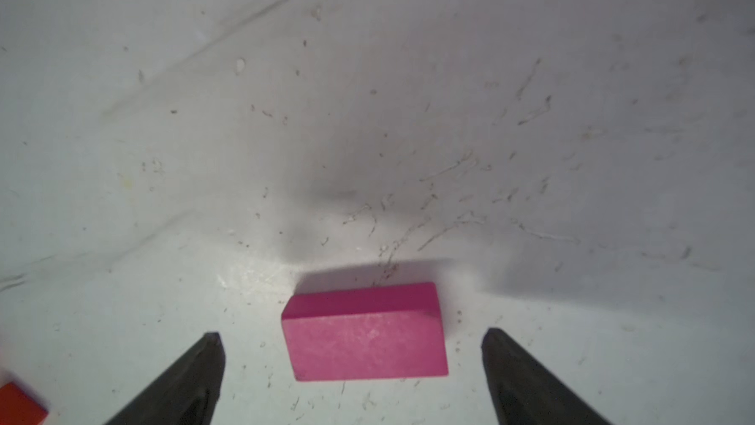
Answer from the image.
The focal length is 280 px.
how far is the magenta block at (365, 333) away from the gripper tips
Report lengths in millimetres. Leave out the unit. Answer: 12
